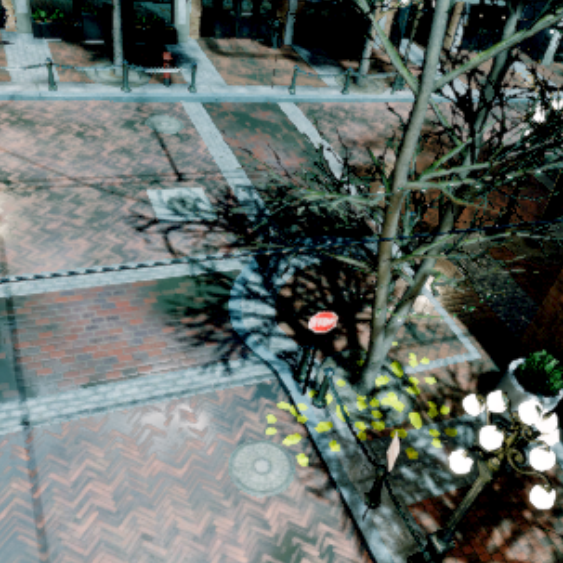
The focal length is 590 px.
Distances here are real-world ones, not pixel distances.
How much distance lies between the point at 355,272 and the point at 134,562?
7.78 metres

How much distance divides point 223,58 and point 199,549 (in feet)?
58.9

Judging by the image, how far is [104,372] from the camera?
10237 millimetres

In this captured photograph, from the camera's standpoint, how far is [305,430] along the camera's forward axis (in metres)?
9.83

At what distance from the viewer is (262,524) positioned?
331 inches

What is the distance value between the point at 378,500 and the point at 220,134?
12080 millimetres

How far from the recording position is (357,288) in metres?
12.9

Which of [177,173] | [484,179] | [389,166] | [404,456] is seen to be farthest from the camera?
[389,166]

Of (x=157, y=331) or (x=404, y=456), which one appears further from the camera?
(x=157, y=331)

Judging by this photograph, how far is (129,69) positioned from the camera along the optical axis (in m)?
19.7

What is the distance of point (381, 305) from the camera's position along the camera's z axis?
888 cm

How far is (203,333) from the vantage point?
11308 millimetres

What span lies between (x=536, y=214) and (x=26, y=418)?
14.3 m

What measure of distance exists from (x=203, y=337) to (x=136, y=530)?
3.97 m

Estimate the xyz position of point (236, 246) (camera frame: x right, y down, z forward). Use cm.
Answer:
(-97, -73, 1363)

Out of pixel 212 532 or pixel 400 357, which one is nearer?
pixel 212 532

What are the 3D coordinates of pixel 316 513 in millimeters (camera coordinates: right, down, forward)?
(544, 3533, 8668)

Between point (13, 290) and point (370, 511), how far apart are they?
7.65 metres

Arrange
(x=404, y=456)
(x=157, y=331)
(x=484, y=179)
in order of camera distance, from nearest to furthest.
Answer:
1. (x=484, y=179)
2. (x=404, y=456)
3. (x=157, y=331)

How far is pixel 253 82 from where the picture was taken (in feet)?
67.8

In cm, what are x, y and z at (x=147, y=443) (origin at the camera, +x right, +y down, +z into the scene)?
(-207, 256, 925)

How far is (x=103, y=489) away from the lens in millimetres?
8538

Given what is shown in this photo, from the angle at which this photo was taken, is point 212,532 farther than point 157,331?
No
